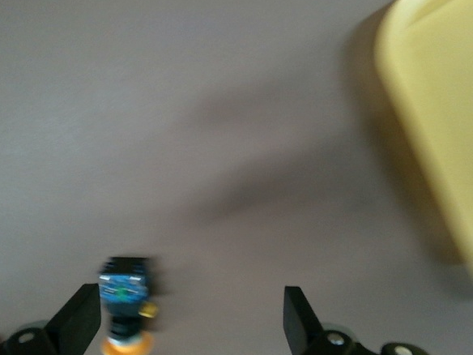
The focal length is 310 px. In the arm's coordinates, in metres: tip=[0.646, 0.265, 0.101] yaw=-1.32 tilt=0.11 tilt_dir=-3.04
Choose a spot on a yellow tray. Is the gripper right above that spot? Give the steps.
Yellow tray: at (432, 120)
Going straight down, the gripper lands at: (203, 224)
Gap right in the image ≈ 0.179 m
Gap up in the image ≈ 0.083 m
Image right, in the arm's axes = (cos(yaw), sin(yaw)) = (cos(-1.32), sin(-1.32)) = (0.248, -0.969)
Image up, in the arm's axes = (-sin(yaw), cos(yaw)) = (0.969, 0.248)
Move = gap right * image right + gap up * image up = 0.179 * (0.248, -0.969) + 0.083 * (0.969, 0.248) = (0.125, -0.153) m
Target = tip + move = (0.646, 0.265) + (0.125, -0.153) = (0.771, 0.112) m
Distance to move = sqrt(0.125^2 + (-0.153)^2) = 0.198 m
Lined up (within 0.02 m)? 0.198 >= 0.02, so no
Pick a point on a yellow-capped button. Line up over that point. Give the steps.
Yellow-capped button: at (125, 307)
Going straight down, the gripper lands at: (203, 224)
Gap right in the image ≈ -0.065 m
Gap up in the image ≈ -0.063 m
Image right, in the arm's axes = (cos(yaw), sin(yaw)) = (cos(-1.32), sin(-1.32)) = (0.248, -0.969)
Image up, in the arm's axes = (-sin(yaw), cos(yaw)) = (0.969, 0.248)
Move = gap right * image right + gap up * image up = -0.065 * (0.248, -0.969) + (-0.063) * (0.969, 0.248) = (-0.077, 0.047) m
Target = tip + move = (0.646, 0.265) + (-0.077, 0.047) = (0.569, 0.312) m
Distance to move = sqrt((-0.077)^2 + 0.047^2) = 0.090 m
Lined up before moving (within 0.02 m)? 0.090 >= 0.02, so no
